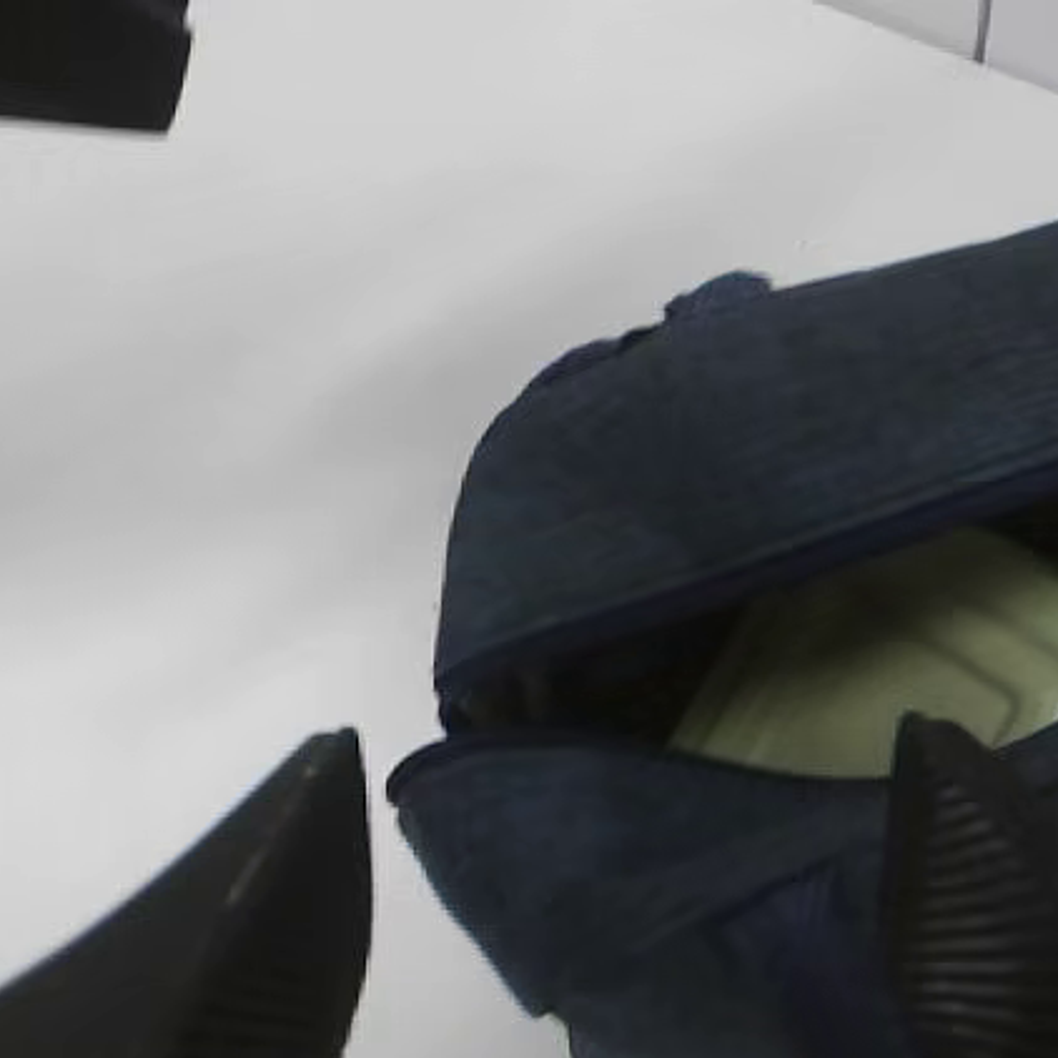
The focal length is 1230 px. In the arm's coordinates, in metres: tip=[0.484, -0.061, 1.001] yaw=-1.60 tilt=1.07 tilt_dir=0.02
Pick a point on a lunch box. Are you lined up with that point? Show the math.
Lunch box: at (911, 655)
Where the gripper would land if lowered vertically: (654, 978)
Offset right in the picture: about 0.051 m
Offset up in the picture: about 0.079 m
Picture right, in the arm's axes = (cos(yaw), sin(yaw)) = (cos(-1.60), sin(-1.60)) = (-0.029, -1.000)
Picture up, in the arm's axes = (-sin(yaw), cos(yaw)) = (1.000, -0.029)
Move = offset right * picture right + offset up * picture up = 0.051 * (-0.029, -1.000) + 0.079 * (1.000, -0.029) = (0.078, -0.053) m
New position = tip + move = (0.484, -0.061) + (0.078, -0.053) = (0.562, -0.114) m
Length of the move = sqrt(0.078^2 + (-0.053)^2) = 0.094 m
Lined up (within 0.02 m)? 0.094 >= 0.02, so no
